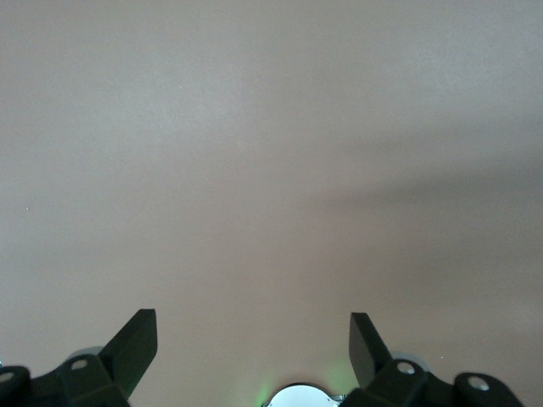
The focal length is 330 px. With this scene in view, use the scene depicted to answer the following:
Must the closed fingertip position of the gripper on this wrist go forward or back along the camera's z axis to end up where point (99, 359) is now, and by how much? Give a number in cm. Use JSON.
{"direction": "back", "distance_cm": 5.1}

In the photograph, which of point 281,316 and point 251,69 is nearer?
point 251,69

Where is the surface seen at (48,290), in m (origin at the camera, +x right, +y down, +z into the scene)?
(-0.458, 0.169, 0.662)

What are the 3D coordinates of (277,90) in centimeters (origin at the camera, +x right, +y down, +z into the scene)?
(0.6, -19.6, 55.0)

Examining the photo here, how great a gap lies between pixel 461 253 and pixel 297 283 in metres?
0.312

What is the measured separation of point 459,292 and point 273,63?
545 millimetres

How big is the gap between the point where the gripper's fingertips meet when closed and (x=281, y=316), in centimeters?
51.7

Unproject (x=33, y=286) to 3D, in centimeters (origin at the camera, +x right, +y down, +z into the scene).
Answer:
(-48.8, 16.0, 66.0)

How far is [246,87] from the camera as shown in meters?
0.551

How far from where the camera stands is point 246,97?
555mm

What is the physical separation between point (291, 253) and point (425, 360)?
1.190 ft

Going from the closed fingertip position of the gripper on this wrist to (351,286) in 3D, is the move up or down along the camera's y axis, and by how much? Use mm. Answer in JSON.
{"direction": "down", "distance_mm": 90}

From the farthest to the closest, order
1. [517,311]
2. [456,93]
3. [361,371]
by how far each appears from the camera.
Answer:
[517,311] → [456,93] → [361,371]

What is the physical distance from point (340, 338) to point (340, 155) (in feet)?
1.209

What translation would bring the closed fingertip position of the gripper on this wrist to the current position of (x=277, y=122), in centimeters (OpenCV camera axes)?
(1.7, -20.7, 39.9)

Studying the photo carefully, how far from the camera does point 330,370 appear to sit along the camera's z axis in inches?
26.92

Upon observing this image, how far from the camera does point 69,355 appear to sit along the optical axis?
0.701 metres

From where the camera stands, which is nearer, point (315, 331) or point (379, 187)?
point (379, 187)

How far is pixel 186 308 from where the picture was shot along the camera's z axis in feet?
2.166

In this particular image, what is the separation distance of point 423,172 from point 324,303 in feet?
1.011

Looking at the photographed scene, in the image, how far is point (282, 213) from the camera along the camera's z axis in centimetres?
60.3

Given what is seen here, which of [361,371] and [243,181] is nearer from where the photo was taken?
[361,371]

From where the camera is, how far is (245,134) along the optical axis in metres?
0.570

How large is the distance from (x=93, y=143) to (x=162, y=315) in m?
0.358

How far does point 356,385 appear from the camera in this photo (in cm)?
69.2

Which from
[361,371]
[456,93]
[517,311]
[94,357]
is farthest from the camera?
[517,311]

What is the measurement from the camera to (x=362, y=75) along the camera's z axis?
0.539 meters
